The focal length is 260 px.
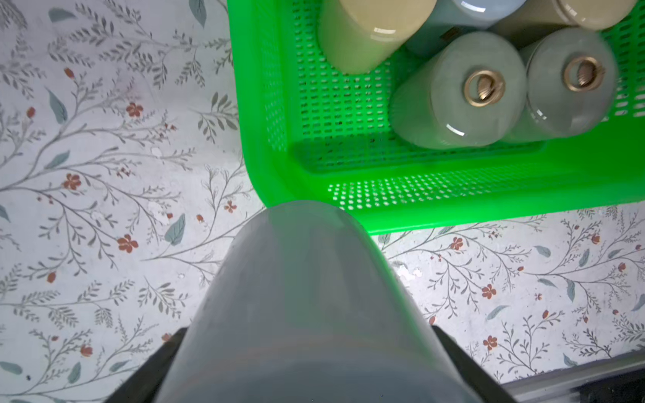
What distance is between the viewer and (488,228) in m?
0.312

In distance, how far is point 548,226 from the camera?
324mm

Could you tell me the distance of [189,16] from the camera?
242mm

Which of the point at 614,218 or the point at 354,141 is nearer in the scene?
the point at 354,141

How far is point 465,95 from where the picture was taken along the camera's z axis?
185 mm

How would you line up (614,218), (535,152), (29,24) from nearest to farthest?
(29,24) → (535,152) → (614,218)

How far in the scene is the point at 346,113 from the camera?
26.8 cm

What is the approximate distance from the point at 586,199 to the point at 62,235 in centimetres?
47.6

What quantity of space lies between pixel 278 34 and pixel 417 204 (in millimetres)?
194

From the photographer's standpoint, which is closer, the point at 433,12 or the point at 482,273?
the point at 433,12

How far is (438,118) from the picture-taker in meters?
0.196

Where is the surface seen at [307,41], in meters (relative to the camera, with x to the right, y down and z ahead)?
(-0.016, -0.152, 0.256)

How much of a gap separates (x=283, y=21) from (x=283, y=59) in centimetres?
3.6

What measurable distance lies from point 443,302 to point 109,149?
1.304 feet

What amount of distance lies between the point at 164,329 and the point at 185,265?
0.229 ft

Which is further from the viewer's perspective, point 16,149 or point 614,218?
point 614,218

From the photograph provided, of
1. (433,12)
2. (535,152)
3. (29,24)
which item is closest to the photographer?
(433,12)

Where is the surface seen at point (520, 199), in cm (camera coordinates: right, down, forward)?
(15.5, -0.2, 20.5)

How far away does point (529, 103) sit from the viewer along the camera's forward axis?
203 mm

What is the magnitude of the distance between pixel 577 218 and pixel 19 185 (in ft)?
2.022

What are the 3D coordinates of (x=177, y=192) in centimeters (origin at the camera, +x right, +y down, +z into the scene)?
(-14.9, -0.9, 25.9)

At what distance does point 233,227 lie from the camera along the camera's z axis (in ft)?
0.886

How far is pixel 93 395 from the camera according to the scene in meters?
0.272
